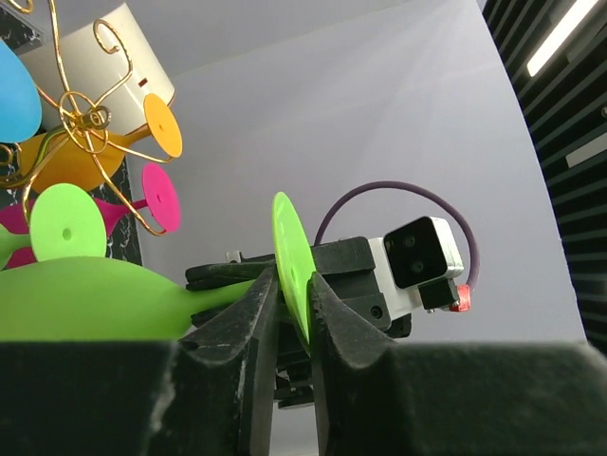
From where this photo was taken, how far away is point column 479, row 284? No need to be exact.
About 30 in from the camera.
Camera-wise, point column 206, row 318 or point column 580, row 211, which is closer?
Point column 206, row 318 is nearer the lens.
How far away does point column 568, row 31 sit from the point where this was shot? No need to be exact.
Approximately 89 in.
